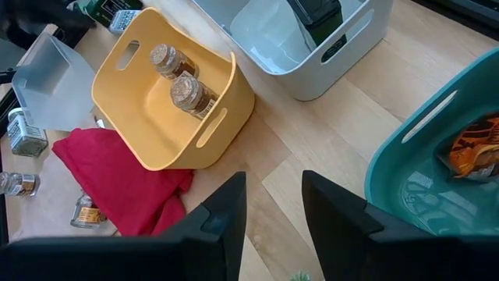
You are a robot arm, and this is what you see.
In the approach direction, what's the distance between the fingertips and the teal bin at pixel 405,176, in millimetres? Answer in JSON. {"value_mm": 95}
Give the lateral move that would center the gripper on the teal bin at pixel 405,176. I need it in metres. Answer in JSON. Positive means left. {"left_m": -0.123}
